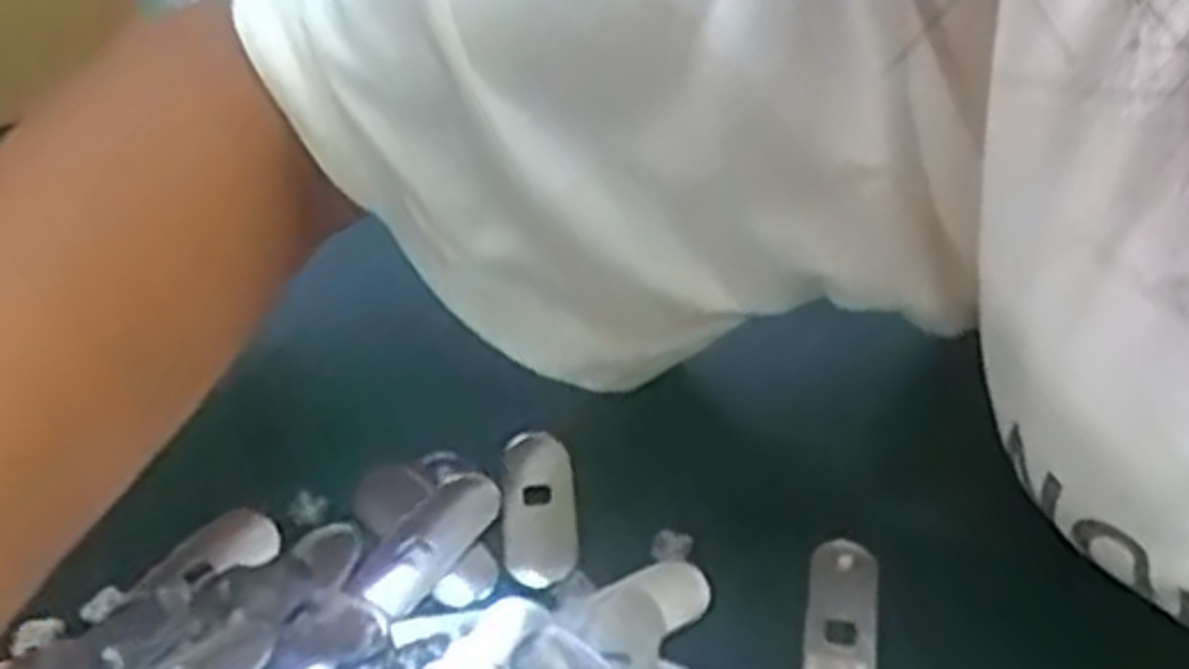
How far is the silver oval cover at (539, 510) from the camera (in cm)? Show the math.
Edges: (540, 431), (539, 589)
Physical size ≈ 4.2 cm
Size in pixels = √((540 − 539)² + (589 − 431)²) = 158 px
Focal length ≈ 1400 px
Depth = focal length × physical size ÷ size in pixels = 1400 × 4.2 ÷ 158 = 37.2 cm
